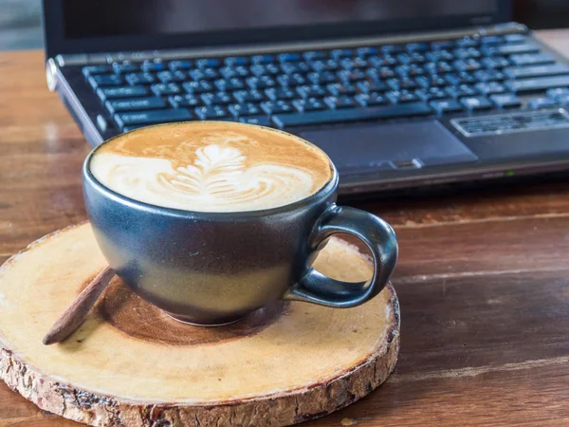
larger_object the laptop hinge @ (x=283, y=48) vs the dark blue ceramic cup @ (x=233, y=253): The laptop hinge.
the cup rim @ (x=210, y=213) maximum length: 10.8 cm.
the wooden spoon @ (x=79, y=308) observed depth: 55.4 cm.
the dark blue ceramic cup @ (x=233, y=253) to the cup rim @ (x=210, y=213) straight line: 2.0 cm.
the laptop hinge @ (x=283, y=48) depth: 83.3 cm.
